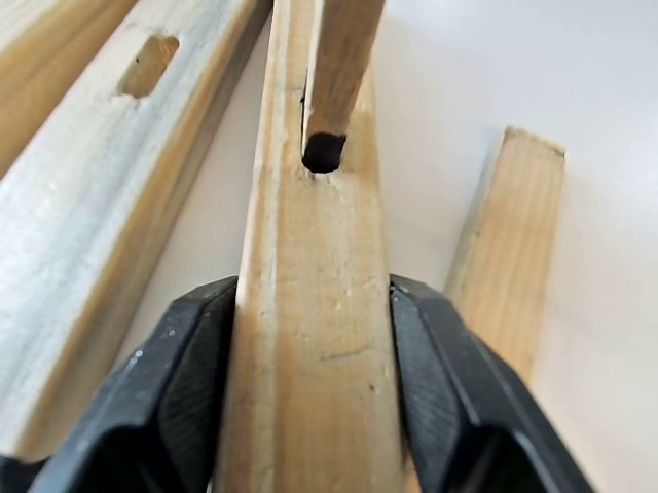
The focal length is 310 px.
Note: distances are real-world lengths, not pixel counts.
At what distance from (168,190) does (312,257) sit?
5.5cm

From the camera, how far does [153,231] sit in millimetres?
98

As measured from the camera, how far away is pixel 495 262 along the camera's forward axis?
4.37 inches

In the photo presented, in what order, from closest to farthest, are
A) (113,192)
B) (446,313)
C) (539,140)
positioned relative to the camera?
(446,313) < (113,192) < (539,140)

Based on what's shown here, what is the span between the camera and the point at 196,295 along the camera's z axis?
7.6cm

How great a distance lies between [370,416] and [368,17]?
0.080 meters

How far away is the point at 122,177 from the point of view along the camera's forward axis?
0.095 m

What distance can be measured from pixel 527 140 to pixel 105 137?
163 millimetres

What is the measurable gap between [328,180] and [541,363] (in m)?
0.091

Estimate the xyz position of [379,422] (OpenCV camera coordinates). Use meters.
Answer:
(0.013, 0.035, 0.069)

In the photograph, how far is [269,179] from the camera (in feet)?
0.303

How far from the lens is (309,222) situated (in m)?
0.088

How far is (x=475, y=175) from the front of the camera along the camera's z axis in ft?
0.433

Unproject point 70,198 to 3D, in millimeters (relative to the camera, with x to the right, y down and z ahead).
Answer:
(-71, -19, 89)

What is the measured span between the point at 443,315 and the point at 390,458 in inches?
1.27

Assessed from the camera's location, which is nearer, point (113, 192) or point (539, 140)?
point (113, 192)

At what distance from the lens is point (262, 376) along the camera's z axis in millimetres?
72

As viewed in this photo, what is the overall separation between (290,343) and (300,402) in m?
0.013

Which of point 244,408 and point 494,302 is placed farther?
point 494,302

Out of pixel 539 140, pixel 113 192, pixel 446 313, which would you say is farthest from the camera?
pixel 539 140

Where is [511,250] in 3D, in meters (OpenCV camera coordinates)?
(0.070, -0.005, 0.114)

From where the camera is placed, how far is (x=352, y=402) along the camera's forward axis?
7.0 centimetres

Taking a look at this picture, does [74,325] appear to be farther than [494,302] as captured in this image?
No
